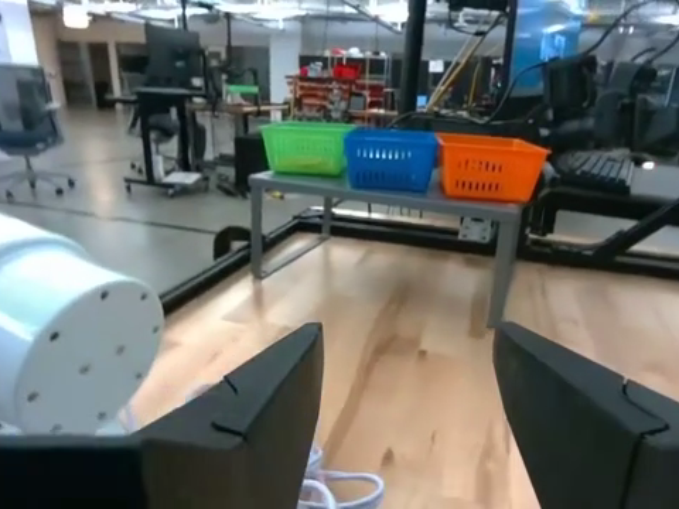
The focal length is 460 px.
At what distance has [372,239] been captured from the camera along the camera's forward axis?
0.792 metres

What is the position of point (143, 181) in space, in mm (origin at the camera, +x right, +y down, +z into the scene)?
(-1943, -725, 4691)

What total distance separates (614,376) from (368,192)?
45.4 centimetres

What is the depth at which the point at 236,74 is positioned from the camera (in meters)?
4.396

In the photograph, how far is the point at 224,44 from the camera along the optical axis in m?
4.341

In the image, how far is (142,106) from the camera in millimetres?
4156

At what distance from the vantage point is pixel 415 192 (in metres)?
0.522

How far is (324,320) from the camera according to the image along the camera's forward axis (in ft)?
1.681

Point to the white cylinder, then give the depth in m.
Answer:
(28,332), 0.213 m

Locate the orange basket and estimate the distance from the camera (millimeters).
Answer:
(491, 167), 486 millimeters

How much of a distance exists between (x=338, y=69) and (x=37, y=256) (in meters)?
4.401

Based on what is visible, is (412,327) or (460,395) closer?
(460,395)

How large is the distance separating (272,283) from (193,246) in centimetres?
291.8

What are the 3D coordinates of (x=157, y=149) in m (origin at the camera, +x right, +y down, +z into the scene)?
(-1.865, -1.085, 4.846)

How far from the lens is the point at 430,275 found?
650 millimetres

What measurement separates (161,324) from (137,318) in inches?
0.86

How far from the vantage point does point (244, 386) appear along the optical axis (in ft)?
0.238

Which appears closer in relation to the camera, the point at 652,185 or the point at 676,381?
the point at 676,381

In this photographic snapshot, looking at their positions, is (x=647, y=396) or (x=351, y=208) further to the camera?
(x=351, y=208)
